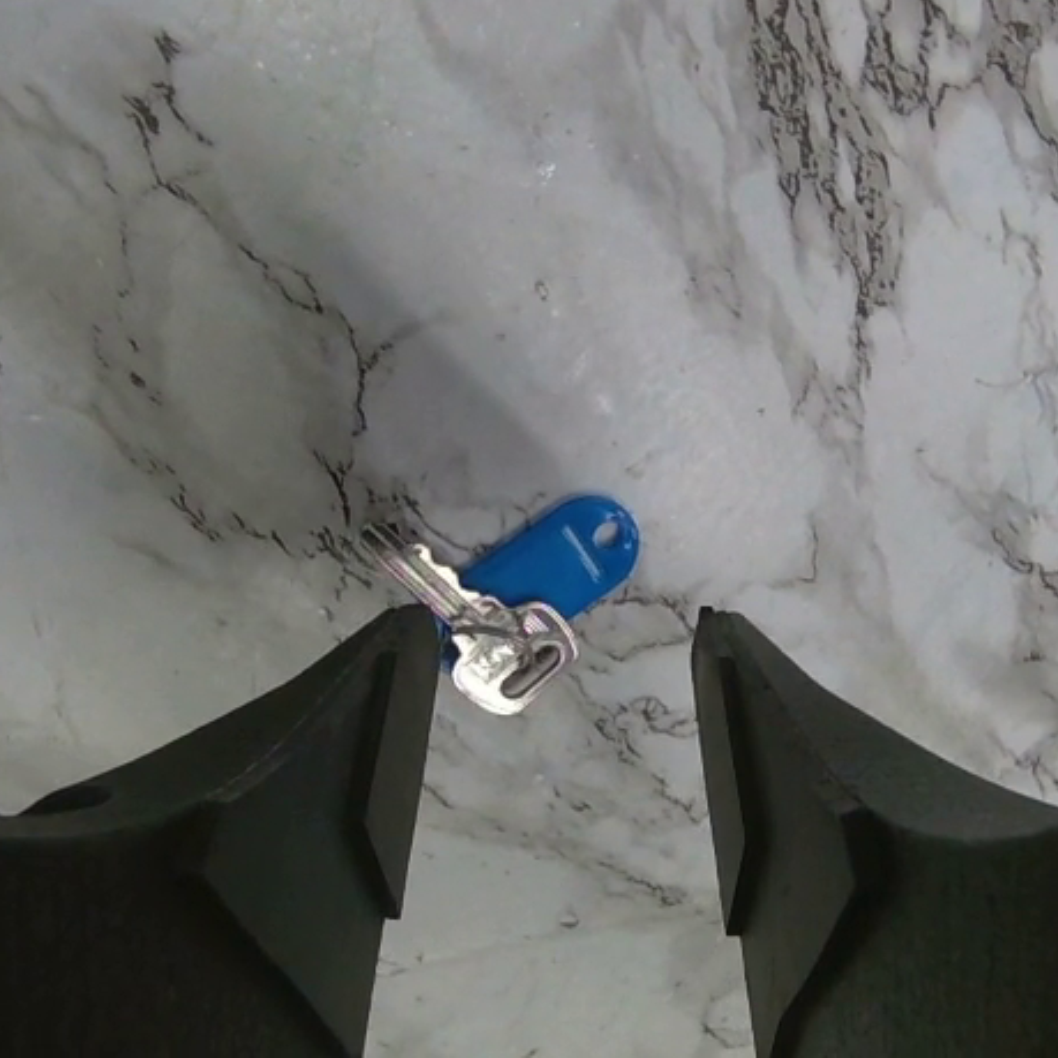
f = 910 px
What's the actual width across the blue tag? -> 3.1 centimeters.
